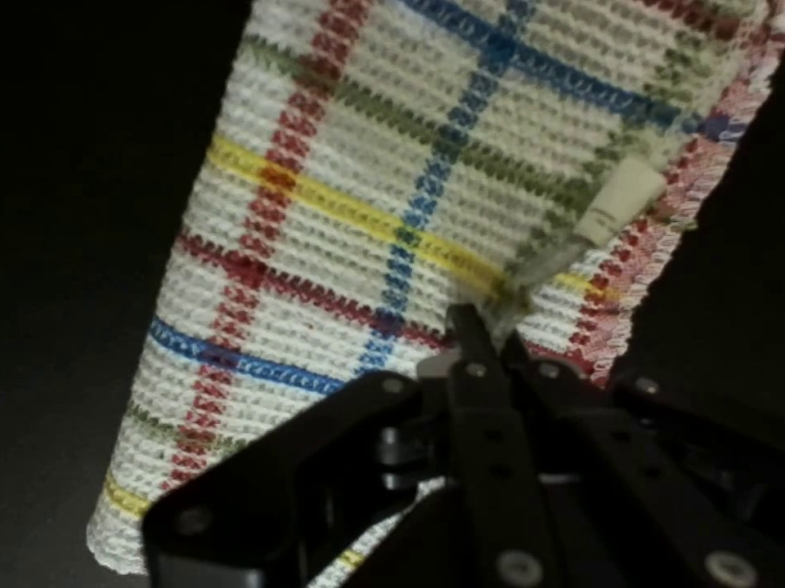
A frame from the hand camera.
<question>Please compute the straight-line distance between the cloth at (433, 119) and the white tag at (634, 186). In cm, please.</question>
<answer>approx. 6.3 centimeters</answer>
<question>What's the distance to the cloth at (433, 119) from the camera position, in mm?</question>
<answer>approx. 170 millimeters</answer>
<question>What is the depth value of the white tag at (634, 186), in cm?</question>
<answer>approx. 17.8 centimeters</answer>
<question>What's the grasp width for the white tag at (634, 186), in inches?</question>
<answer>approx. 0.5 inches</answer>
